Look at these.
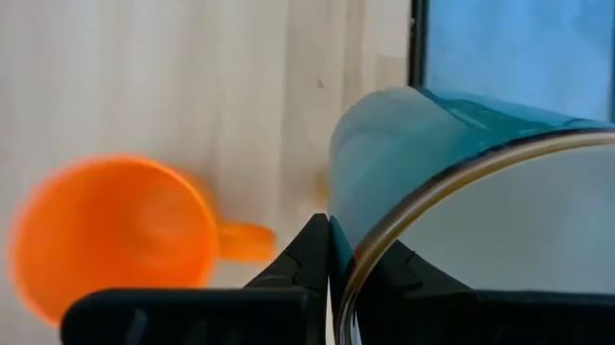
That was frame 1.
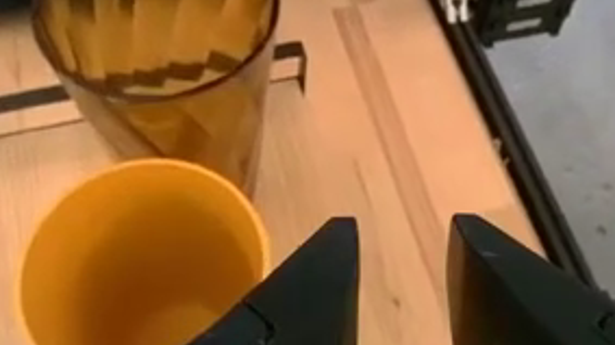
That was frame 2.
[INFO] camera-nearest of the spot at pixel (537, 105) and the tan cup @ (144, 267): the tan cup @ (144, 267)
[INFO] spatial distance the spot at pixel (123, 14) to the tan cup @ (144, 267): 11cm
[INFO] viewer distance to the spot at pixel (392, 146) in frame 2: 59cm
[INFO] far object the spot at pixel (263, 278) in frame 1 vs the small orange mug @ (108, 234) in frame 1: the small orange mug @ (108, 234) in frame 1
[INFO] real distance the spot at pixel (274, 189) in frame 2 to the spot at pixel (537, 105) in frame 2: 114cm
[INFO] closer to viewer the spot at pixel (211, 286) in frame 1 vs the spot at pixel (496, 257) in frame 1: the spot at pixel (496, 257) in frame 1
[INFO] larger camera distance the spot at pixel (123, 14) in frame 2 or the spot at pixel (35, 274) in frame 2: the spot at pixel (123, 14) in frame 2
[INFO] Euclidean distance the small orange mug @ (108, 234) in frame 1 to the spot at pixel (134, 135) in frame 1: 8cm
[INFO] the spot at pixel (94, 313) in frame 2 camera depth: 29cm
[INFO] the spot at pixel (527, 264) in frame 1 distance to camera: 11cm
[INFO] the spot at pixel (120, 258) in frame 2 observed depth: 29cm
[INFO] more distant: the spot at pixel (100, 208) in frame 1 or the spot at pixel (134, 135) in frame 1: the spot at pixel (134, 135) in frame 1
